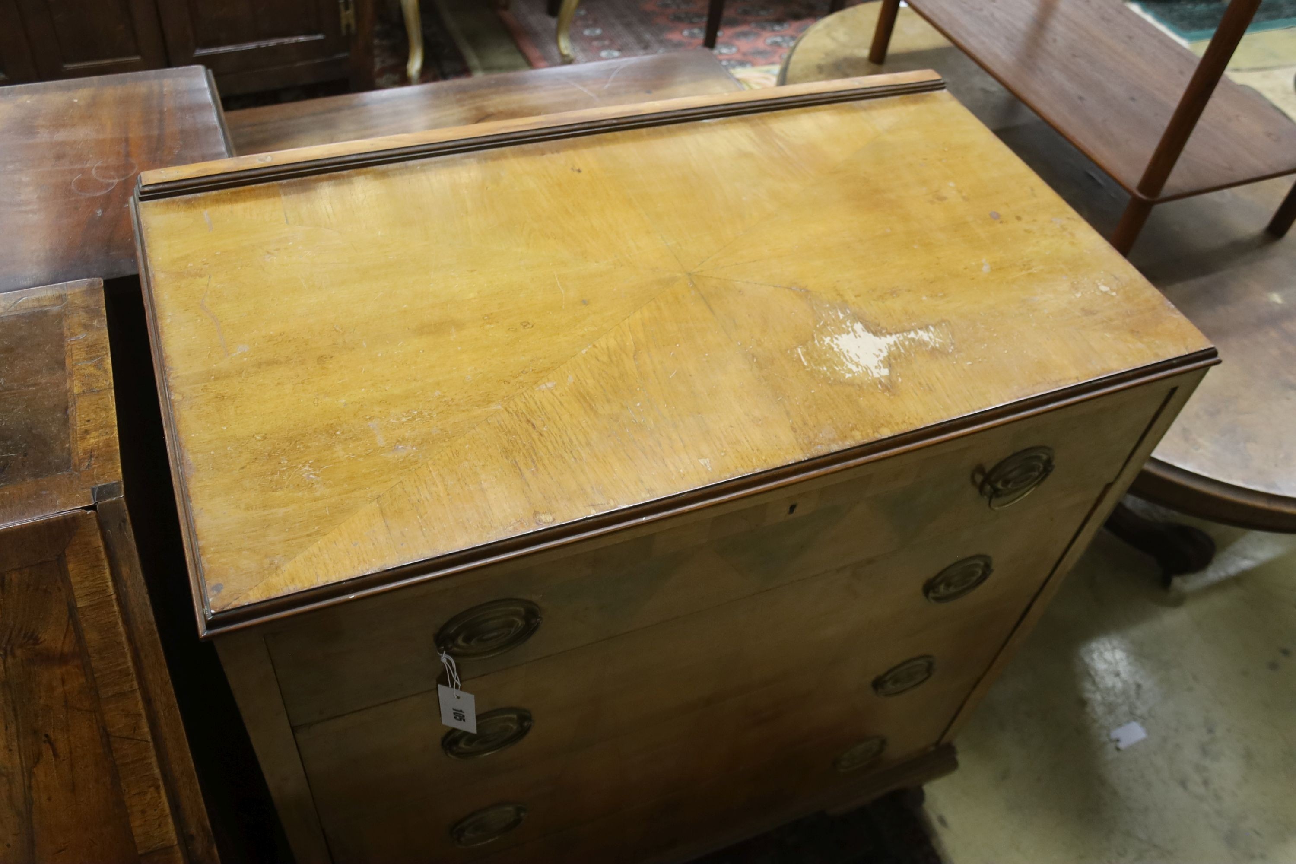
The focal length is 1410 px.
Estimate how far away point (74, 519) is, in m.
1.135
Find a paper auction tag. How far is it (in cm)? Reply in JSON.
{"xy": [455, 700], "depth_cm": 122.5}
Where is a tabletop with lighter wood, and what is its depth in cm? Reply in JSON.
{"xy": [596, 314], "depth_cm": 126.1}
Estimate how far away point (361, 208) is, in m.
1.329
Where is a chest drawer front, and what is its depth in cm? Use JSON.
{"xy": [701, 560], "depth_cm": 123.5}
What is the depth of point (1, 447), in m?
1.169
